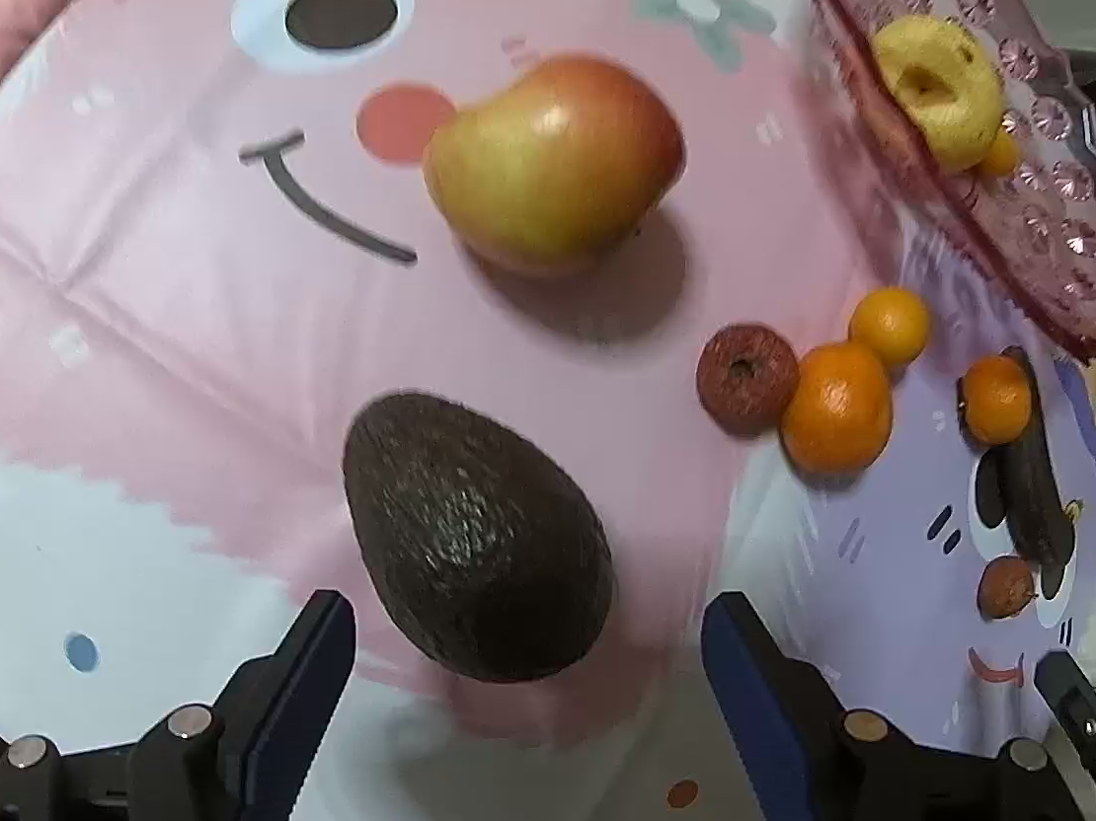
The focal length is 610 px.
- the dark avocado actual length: 3.1 in.
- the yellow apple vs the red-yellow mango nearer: The red-yellow mango.
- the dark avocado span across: 2.1 in.
